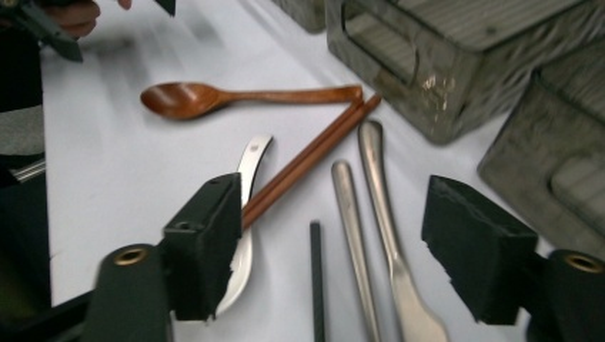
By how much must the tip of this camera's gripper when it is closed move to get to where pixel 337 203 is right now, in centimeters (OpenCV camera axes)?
(1.4, 1.4, 8.6)

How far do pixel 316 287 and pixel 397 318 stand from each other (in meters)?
0.044

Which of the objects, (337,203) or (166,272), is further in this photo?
(337,203)

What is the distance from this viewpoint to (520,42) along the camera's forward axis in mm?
157

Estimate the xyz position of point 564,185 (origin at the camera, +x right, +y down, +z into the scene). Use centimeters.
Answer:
(12.3, 0.7, 14.4)

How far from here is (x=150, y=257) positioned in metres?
0.066

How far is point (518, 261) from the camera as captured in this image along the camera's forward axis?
6.6cm

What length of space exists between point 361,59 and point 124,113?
213 mm

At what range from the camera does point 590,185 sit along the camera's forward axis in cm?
14.1

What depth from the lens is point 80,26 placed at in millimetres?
298

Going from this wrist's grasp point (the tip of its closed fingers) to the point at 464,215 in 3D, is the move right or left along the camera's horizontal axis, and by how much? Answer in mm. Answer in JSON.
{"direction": "right", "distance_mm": 32}

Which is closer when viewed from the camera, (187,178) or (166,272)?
(166,272)

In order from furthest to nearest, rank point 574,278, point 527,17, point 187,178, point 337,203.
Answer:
point 527,17 > point 187,178 > point 337,203 > point 574,278

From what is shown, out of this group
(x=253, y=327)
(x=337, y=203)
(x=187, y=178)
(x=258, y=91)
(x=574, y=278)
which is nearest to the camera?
(x=574, y=278)

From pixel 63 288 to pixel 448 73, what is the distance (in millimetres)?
262

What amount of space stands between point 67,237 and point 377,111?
0.238 meters

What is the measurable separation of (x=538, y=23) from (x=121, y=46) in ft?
1.246

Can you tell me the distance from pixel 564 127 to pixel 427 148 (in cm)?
8.6

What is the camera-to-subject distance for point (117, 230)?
21.0cm

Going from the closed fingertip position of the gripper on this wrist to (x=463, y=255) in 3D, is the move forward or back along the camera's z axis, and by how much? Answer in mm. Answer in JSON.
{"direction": "back", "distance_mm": 34}

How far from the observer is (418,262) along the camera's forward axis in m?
0.170

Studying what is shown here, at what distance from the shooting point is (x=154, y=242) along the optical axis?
200mm

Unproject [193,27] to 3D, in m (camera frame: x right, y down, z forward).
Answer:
(-0.123, -0.162, 0.347)

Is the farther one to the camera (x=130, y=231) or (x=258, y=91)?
(x=258, y=91)

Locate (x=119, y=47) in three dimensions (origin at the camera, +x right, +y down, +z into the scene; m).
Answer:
(-0.205, -0.138, 0.345)

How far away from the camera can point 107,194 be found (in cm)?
22.8

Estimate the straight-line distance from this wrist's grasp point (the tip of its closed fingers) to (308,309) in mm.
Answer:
86
